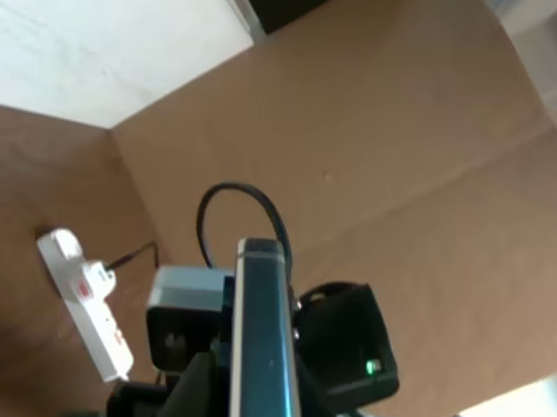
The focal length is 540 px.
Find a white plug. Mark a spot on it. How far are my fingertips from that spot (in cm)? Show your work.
Where the fingertips would meet: pixel (245, 380), depth ≈ 9.5 cm
White plug: pixel (83, 278), depth ≈ 66.8 cm
Forward = object depth − fingertip depth = 66.8 − 9.5 = 57.3 cm
Right of the fingertips ≈ -20.7 cm
Down from the fingertips ≈ 7.6 cm
Straight-line distance = √(forward² + right² + down²) = √(57.3² + (-20.7)² + 7.6²) = 61.4 cm
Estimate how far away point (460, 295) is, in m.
0.995
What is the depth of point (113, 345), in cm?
70.2
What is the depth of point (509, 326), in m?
0.977
